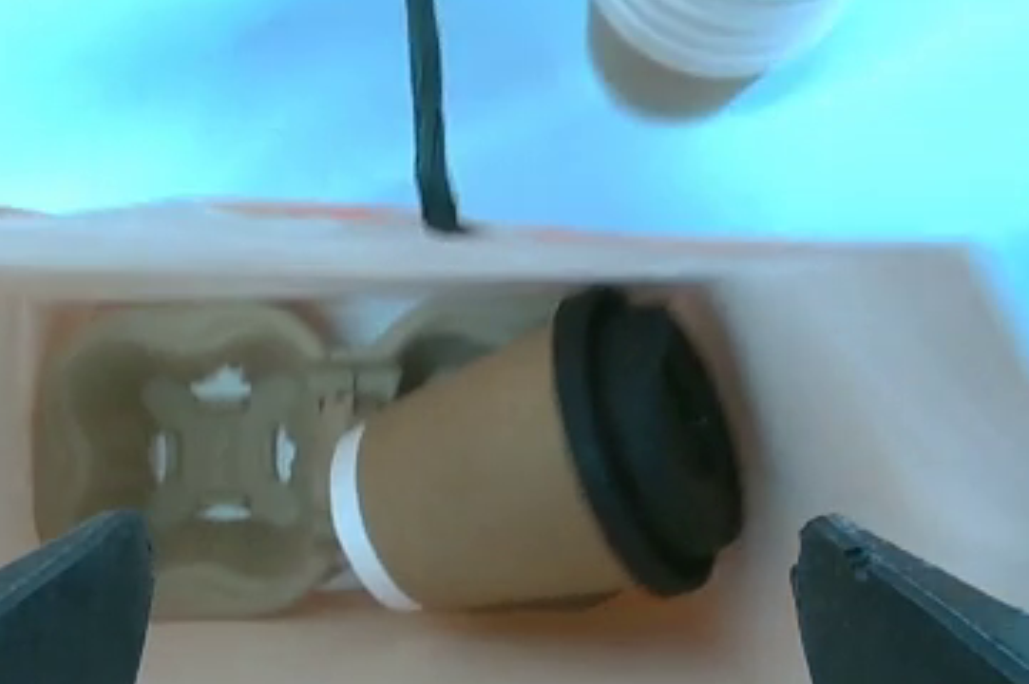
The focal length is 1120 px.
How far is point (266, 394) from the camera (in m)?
0.42
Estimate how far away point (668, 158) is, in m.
0.43
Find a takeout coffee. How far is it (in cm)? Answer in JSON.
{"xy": [560, 471], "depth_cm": 29.5}
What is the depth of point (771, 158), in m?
0.44
